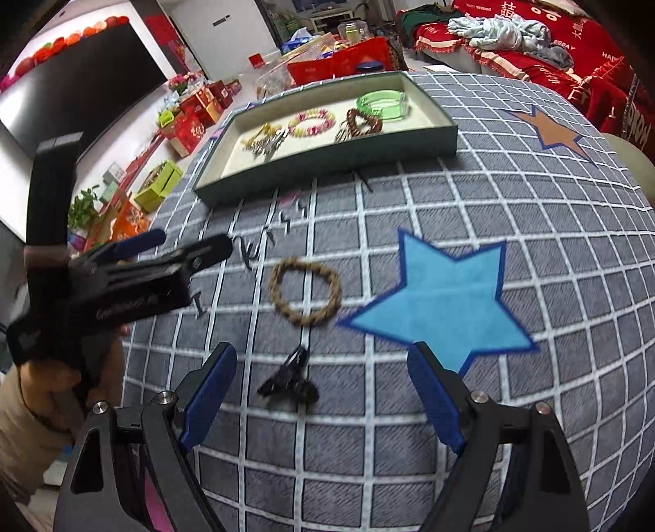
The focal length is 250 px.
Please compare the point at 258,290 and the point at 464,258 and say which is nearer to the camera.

The point at 464,258.

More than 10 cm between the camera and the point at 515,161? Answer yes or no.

Yes.

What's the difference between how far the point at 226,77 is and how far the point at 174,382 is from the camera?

298.9 cm.

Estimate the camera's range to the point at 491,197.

17.4 cm.

